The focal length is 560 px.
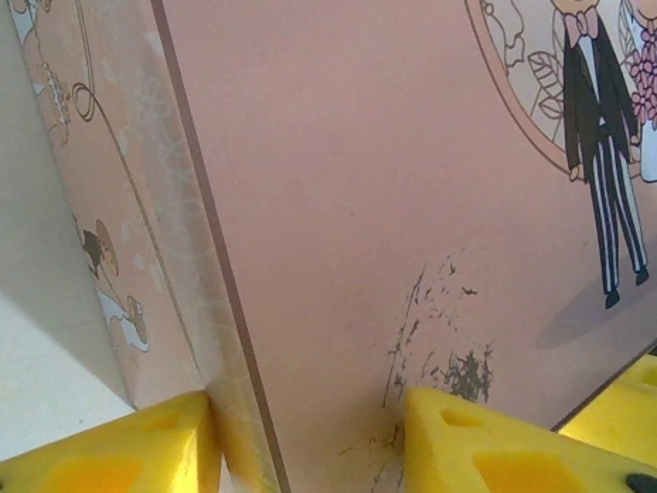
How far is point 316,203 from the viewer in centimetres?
8.5

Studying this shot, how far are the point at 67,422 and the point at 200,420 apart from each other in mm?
85

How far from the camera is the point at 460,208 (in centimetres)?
10.4

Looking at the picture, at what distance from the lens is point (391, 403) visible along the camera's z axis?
0.097 metres

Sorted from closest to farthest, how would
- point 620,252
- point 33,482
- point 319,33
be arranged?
point 33,482, point 319,33, point 620,252

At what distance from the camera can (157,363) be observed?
115mm

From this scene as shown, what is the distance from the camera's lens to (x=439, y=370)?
104 mm

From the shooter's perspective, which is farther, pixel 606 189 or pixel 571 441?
pixel 606 189

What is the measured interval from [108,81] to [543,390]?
0.106 metres

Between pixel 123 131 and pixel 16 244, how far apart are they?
2.70 inches

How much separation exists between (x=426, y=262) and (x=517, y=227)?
2.7 cm

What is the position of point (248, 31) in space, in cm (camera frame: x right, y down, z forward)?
(-1.1, -3.0, 7.6)

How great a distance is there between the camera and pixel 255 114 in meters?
0.078

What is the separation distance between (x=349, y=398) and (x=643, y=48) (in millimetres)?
119

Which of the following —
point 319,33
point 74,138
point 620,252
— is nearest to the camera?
point 319,33

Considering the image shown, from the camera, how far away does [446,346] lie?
10.4 cm

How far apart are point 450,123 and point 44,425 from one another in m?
0.125

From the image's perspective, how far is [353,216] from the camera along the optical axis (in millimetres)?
89

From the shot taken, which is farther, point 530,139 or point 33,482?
point 530,139

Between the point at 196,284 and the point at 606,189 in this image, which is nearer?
the point at 196,284

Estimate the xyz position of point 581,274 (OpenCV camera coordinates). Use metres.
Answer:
(0.058, 0.006, 0.130)

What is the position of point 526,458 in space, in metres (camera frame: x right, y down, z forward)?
(0.025, 0.027, 0.073)

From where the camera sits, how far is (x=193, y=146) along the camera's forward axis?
0.237 feet
